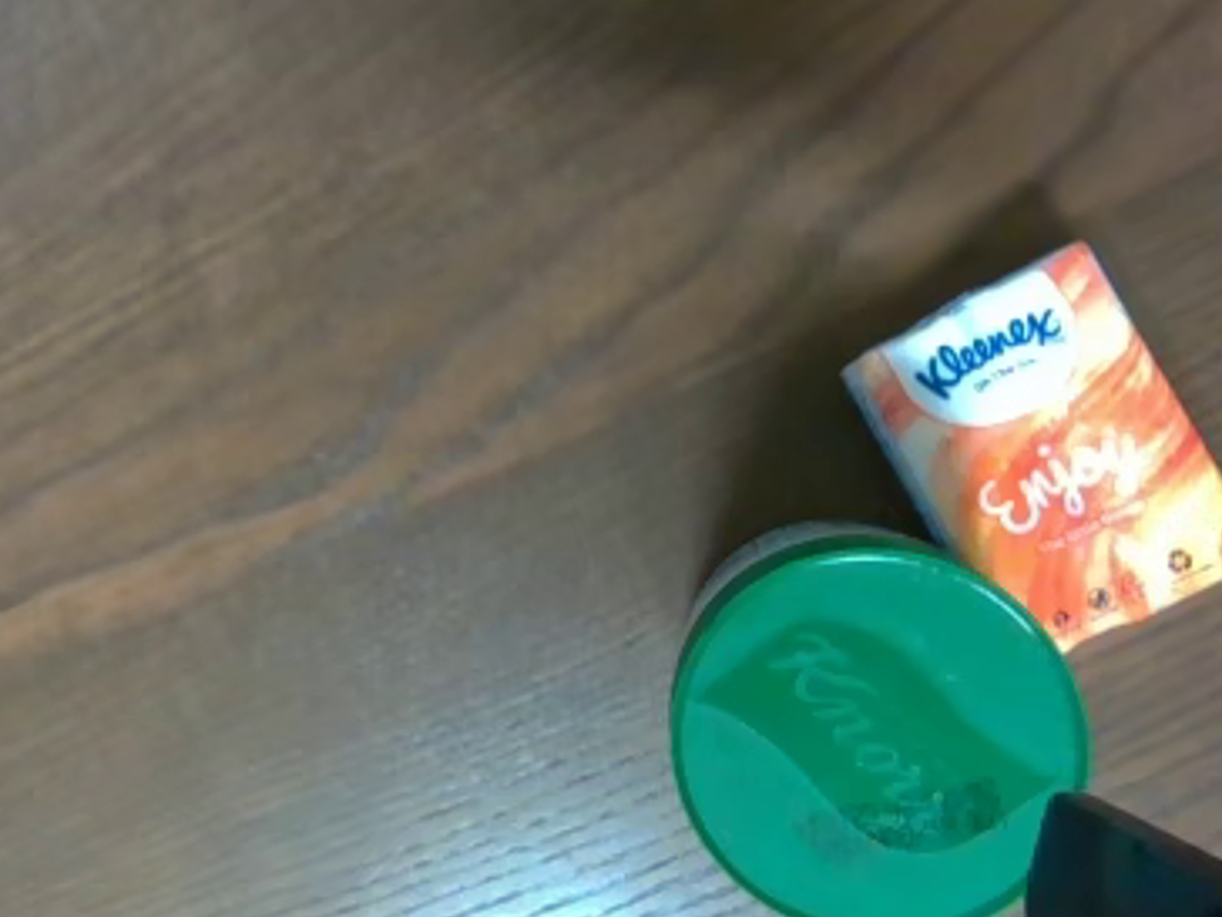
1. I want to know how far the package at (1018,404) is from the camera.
Its depth is about 21.6 centimeters.
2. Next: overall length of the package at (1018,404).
I'd put the package at (1018,404) at 7.2 centimeters.
